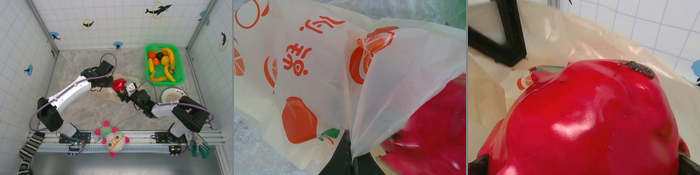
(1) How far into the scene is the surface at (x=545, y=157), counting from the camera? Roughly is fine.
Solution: ~67 mm
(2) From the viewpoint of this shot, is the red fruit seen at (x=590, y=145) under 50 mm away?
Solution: no
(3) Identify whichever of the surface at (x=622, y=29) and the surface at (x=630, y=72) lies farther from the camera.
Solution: the surface at (x=622, y=29)
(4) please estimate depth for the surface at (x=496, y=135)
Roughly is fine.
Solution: ~88 mm
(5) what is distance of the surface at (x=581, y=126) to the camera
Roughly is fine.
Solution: ~70 mm
